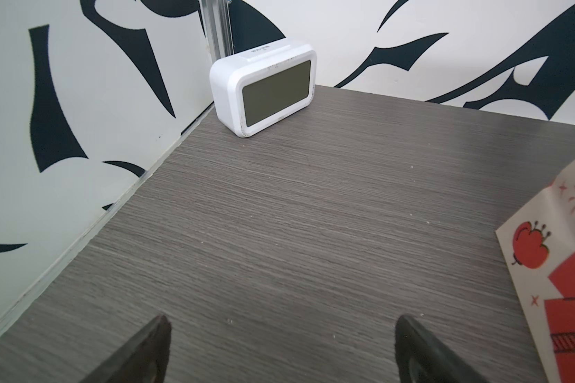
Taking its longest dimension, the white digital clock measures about 5 inches.
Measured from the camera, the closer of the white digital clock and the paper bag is the paper bag.
